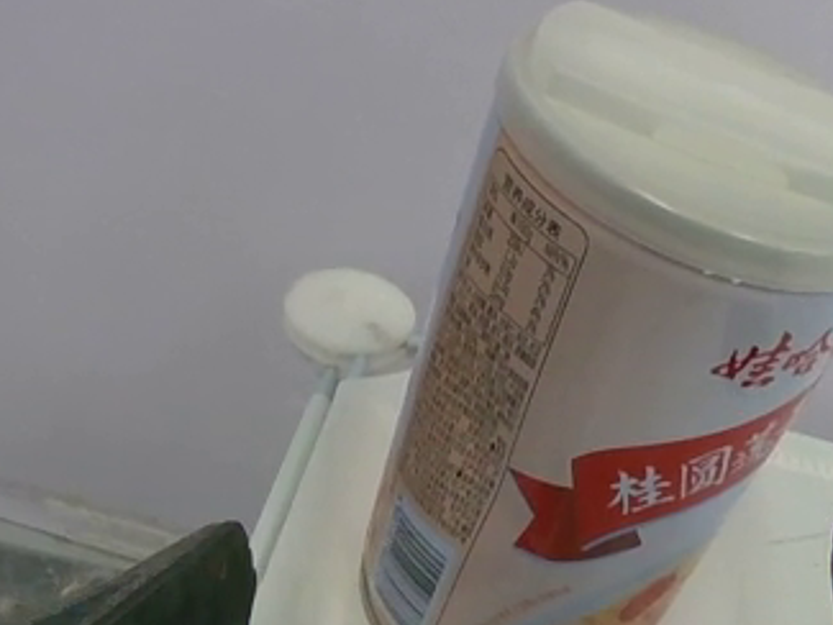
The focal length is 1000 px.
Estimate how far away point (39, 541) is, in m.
0.557
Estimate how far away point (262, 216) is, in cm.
42.6
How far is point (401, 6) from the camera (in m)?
0.363
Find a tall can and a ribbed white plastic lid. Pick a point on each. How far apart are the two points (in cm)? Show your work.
Tall can: at (683, 221), depth ≈ 12.8 cm
Ribbed white plastic lid: at (711, 152), depth ≈ 13.7 cm
Difference in the image plane ≈ 1.2 cm
Depth difference = 13.7 − 12.8 = 0.9 cm
Straight-line distance = √(difference in the image plane² + depth difference²) = √(1.2² + 0.9²) = 1.5 cm
